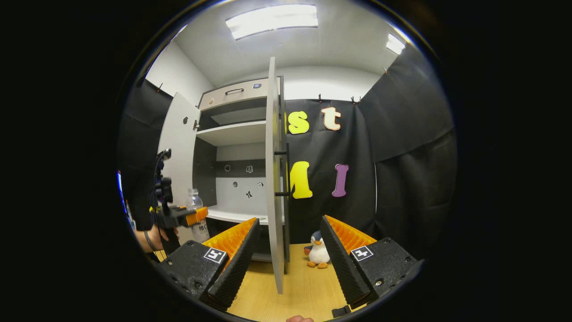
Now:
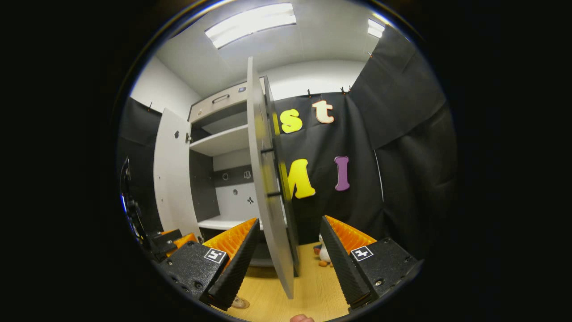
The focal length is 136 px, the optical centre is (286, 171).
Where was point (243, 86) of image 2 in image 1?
[258, 83]
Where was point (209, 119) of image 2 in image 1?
[220, 109]
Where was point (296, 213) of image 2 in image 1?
[290, 213]
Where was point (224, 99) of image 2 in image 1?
[237, 92]
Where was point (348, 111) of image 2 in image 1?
[355, 121]
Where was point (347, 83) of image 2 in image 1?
[358, 93]
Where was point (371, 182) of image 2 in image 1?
[366, 192]
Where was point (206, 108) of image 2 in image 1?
[218, 98]
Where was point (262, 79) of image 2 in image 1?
[279, 79]
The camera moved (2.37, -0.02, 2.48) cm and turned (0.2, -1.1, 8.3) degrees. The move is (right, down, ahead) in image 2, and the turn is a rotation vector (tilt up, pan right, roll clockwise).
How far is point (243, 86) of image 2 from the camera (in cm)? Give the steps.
In image 1: (258, 83)
Lens distortion: too large to triangulate
Depth by eye ≈ 58.1 cm
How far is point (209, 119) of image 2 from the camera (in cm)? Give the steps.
In image 1: (220, 109)
Lens distortion: too large to triangulate
Depth by eye ≈ 66.2 cm
